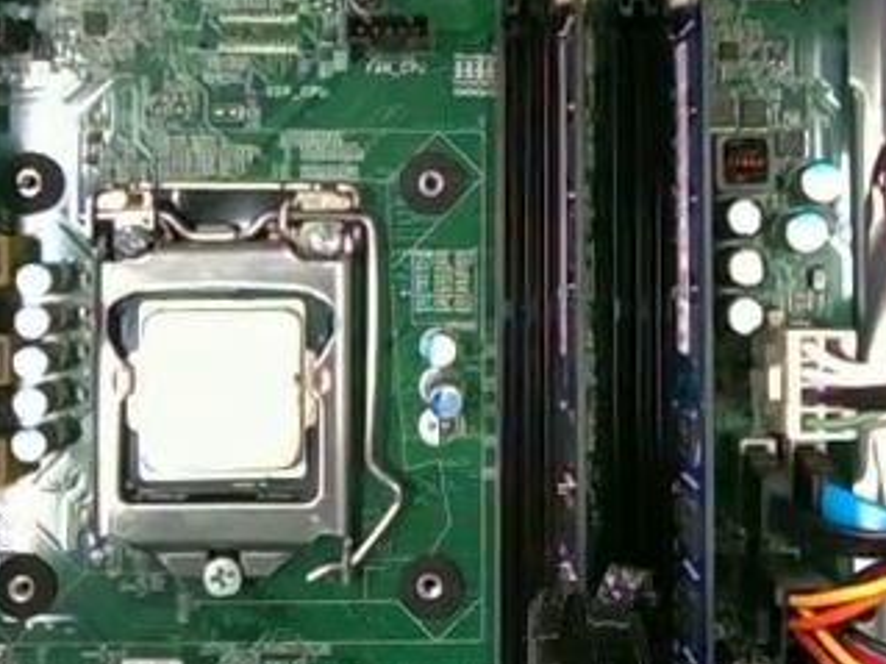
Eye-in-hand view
Query: To grasp the CPU socket seen at (234,382), what opening width is needed (inches)? Return JSON.
Result: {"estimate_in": 2.0}
